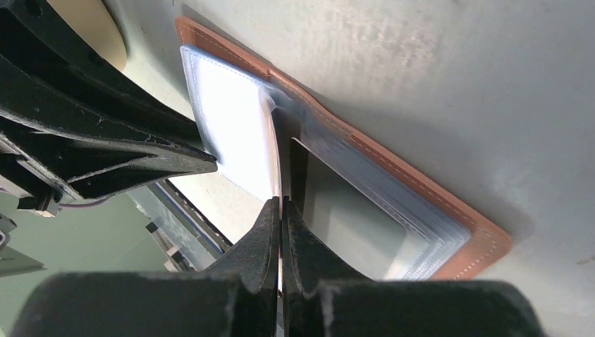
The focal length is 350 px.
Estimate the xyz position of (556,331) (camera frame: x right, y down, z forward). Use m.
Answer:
(0.084, 0.053, 0.114)

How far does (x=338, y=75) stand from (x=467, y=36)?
0.043 metres

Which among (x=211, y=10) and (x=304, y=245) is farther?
(x=211, y=10)

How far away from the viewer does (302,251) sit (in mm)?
89

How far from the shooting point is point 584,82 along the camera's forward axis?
0.222ft

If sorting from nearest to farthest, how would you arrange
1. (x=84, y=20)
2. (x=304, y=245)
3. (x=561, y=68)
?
(x=561, y=68)
(x=304, y=245)
(x=84, y=20)

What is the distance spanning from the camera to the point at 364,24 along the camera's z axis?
0.309 ft

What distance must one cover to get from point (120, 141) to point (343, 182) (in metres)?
0.110

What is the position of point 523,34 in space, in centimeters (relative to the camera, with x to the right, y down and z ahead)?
(4.5, -2.7, 7.0)

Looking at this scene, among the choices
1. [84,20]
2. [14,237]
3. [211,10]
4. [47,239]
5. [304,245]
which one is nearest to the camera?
[304,245]

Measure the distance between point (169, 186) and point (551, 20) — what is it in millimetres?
443

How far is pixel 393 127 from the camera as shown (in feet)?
0.360

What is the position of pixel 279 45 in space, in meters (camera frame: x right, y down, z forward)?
(-0.006, -0.045, 0.124)

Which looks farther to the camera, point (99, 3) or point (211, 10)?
point (99, 3)

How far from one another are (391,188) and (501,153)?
0.041 m

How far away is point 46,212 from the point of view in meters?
0.182

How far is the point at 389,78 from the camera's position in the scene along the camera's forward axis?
0.325 feet

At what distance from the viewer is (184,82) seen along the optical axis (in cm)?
20.6

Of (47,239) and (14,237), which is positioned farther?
(47,239)

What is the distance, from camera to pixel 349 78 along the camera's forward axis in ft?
0.361

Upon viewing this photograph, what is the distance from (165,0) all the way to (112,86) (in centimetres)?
5.1

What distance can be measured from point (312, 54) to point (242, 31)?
0.121 ft

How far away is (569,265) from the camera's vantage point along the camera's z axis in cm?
9.5
